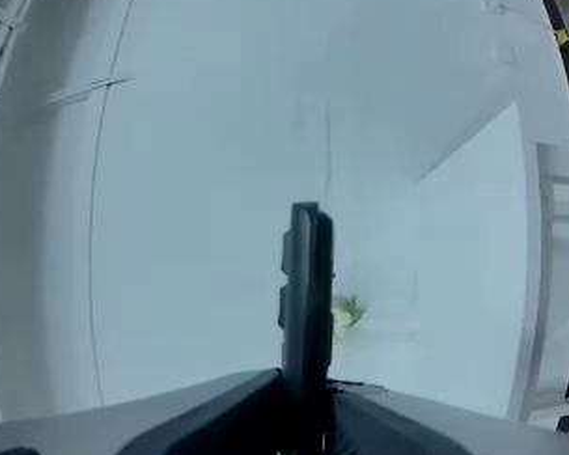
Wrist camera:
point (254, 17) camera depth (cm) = 114.5
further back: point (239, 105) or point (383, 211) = point (239, 105)
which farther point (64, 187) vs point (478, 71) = point (64, 187)
